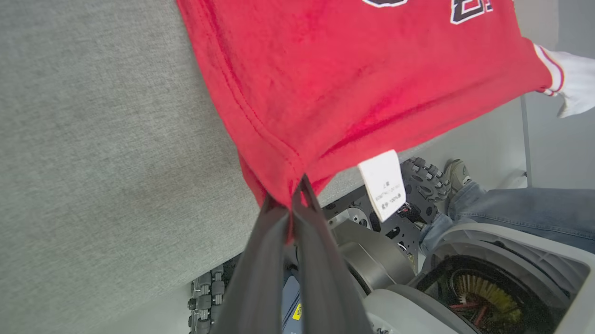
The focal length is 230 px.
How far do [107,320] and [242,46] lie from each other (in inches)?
8.54

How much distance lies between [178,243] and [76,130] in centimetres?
9.6

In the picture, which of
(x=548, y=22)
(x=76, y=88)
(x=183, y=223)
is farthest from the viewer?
(x=548, y=22)

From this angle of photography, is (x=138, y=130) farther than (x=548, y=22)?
No

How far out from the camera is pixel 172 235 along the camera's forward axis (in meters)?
0.164

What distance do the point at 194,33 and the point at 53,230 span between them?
15.0cm

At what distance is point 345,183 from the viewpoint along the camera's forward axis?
22.6 cm

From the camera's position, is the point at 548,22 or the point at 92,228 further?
the point at 548,22

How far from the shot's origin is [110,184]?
143 millimetres

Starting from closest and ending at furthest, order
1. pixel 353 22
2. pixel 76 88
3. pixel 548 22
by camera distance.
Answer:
pixel 76 88
pixel 353 22
pixel 548 22

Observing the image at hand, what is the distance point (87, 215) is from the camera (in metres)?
0.140

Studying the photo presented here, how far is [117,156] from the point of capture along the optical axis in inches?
5.57

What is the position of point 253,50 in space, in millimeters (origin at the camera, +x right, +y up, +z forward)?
(-32, 86, 166)

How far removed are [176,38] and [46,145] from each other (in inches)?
3.89

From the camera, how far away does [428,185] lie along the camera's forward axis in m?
0.516

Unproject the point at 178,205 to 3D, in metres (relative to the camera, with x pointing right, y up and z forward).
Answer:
(-0.084, -0.027, 0.162)

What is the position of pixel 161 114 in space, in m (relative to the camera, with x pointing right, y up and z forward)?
(-0.088, 0.034, 0.148)

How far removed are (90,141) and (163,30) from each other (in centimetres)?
8.1

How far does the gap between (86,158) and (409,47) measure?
271 millimetres

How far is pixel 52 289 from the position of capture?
0.455 ft

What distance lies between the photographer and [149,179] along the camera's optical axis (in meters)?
0.152

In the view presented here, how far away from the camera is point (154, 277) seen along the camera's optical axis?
0.164m
